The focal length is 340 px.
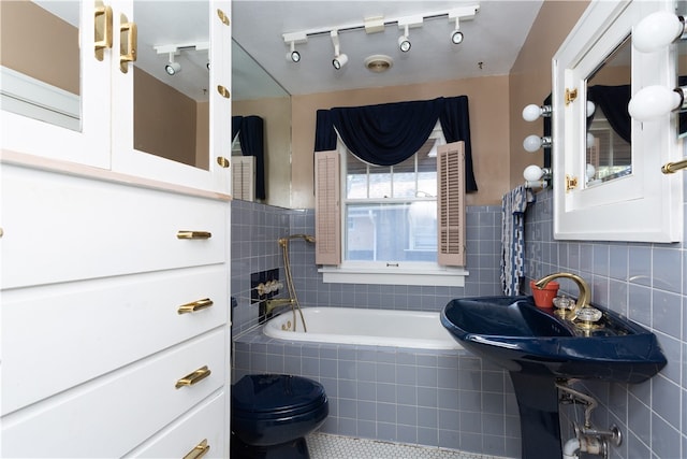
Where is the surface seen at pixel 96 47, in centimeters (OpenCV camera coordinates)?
(-53, -39, 72)

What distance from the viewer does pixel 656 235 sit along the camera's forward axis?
90 centimetres

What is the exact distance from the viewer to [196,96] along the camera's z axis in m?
1.10

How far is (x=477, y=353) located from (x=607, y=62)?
3.82 feet

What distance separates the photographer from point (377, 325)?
9.49 feet

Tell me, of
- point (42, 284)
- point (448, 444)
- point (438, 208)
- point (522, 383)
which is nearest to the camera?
point (42, 284)

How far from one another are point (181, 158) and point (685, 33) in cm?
132

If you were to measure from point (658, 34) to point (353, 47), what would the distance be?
2.01m

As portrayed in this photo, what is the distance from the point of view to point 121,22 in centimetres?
78

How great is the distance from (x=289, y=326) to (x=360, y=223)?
3.67 feet

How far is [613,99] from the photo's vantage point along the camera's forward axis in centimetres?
122

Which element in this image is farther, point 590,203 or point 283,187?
point 283,187

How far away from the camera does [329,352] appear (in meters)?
2.02

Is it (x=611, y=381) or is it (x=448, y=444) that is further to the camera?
(x=448, y=444)

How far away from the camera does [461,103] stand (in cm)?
283

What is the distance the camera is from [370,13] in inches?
82.1

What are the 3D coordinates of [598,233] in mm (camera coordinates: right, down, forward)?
(921, 16, 1226)

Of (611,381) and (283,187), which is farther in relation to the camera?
(283,187)

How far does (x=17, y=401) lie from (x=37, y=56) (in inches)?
24.6

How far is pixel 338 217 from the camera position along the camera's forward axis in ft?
9.89

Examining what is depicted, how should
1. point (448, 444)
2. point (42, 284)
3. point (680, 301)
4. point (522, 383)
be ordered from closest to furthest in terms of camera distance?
1. point (42, 284)
2. point (680, 301)
3. point (522, 383)
4. point (448, 444)

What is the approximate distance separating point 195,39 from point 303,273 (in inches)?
91.7

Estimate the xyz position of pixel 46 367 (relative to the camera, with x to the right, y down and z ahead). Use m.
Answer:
(-0.54, 0.25, 0.61)
